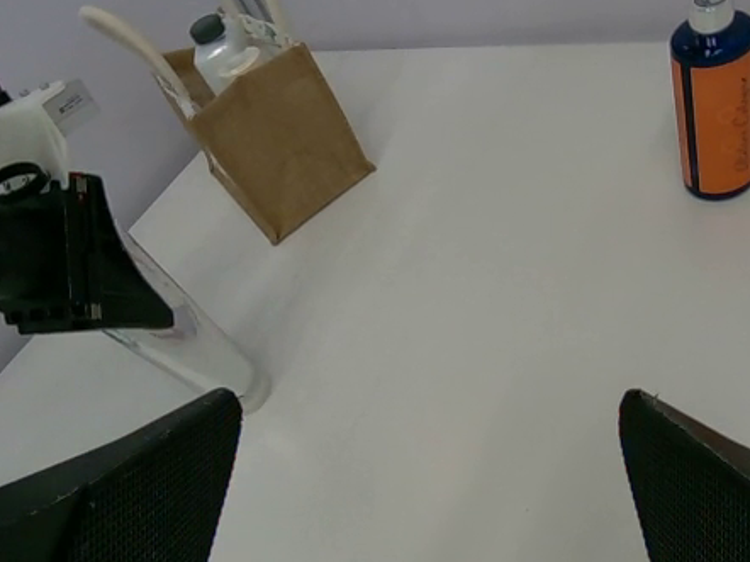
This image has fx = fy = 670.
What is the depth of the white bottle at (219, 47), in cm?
68.4
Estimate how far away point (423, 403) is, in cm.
51.4
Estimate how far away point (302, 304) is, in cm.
63.3
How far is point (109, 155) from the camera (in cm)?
82.6
